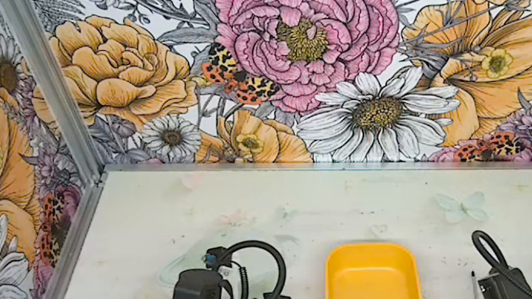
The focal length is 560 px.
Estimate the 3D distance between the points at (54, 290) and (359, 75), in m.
0.730
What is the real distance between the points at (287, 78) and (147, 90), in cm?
28.3
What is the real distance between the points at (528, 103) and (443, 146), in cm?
20.0
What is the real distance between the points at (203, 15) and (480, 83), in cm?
54.7
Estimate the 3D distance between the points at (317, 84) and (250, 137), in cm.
20.8
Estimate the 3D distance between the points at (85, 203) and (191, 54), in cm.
43.6
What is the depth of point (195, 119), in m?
1.185
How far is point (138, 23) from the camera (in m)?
1.018
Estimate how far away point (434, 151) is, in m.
1.262
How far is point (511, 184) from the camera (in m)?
1.231
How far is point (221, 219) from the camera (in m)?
1.142
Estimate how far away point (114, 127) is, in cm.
120.4
